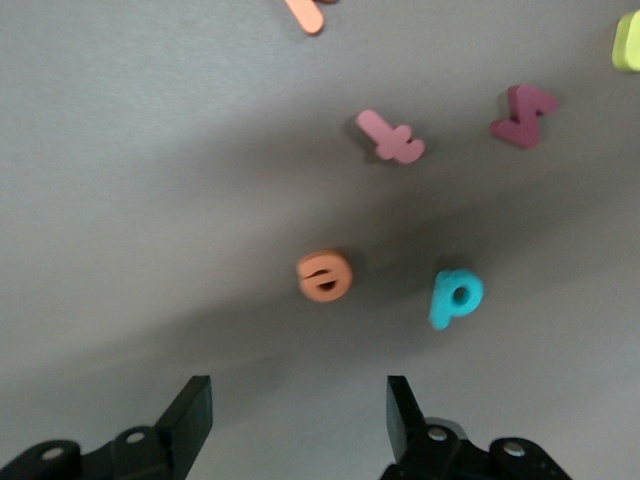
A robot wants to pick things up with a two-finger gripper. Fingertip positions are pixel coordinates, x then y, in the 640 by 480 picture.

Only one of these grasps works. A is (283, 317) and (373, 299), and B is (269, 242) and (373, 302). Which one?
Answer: B

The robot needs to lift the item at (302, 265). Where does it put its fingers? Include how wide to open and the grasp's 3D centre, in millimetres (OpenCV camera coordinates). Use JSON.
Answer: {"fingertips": [[280, 286], [368, 260]], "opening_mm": 47, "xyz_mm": [1, 15, 198]}

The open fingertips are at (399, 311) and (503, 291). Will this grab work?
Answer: Yes

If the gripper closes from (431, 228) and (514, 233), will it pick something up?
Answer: No

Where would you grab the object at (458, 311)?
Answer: [[412, 298], [493, 294]]

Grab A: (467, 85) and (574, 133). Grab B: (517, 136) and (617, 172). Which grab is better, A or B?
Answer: A

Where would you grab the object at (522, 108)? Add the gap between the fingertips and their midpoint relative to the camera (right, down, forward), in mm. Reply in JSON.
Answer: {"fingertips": [[481, 97], [557, 133]], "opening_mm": 45, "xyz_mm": [93, -61, 182]}

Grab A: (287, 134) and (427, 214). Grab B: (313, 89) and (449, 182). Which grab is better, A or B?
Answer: B

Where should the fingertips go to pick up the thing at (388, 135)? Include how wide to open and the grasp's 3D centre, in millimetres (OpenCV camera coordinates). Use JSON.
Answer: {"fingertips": [[370, 179], [404, 97]], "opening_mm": 39, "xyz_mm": [29, -48, 179]}

